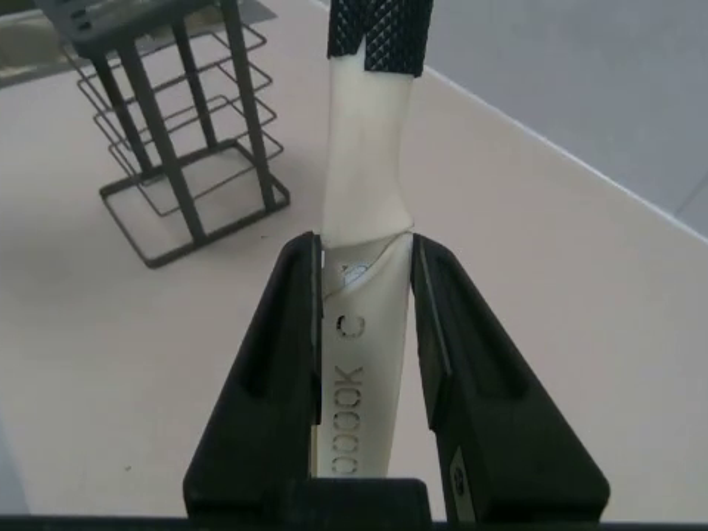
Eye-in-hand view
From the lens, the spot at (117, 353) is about 348 millimetres away.
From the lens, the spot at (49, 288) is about 380 millimetres away.
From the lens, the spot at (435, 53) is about 621 millimetres away.
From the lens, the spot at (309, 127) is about 566 millimetres away.
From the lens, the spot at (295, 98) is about 608 millimetres away.
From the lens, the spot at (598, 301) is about 428 millimetres away.
